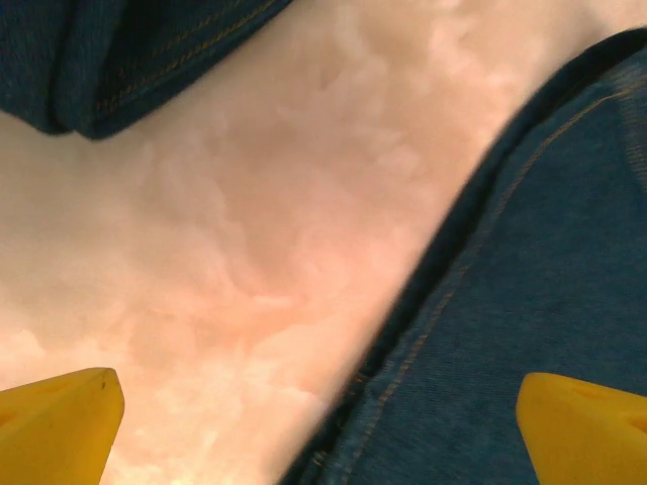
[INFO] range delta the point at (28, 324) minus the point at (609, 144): -8.7 cm
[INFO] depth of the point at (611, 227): 21.5 cm
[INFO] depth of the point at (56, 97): 10.2 cm
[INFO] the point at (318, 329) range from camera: 16.5 cm
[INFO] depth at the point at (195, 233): 14.9 cm
